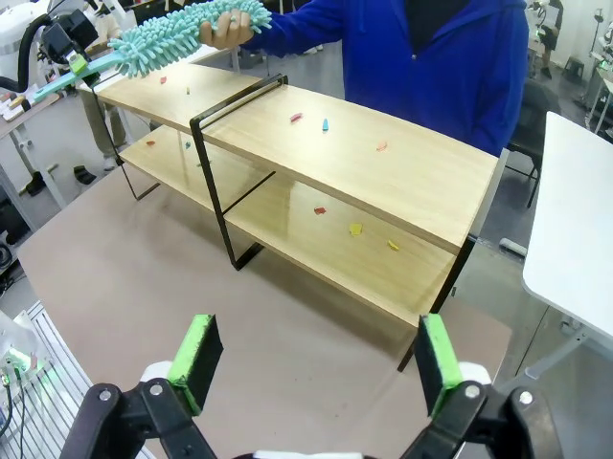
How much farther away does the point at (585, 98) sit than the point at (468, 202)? About 2.854 m
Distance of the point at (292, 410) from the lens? About 0.538 m
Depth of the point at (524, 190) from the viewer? About 2.058 m
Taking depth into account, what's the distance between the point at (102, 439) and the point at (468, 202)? About 0.406 m
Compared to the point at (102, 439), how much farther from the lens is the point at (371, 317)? About 0.586 m
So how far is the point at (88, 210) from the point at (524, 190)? About 2.465 m
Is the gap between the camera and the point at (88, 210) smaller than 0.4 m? No
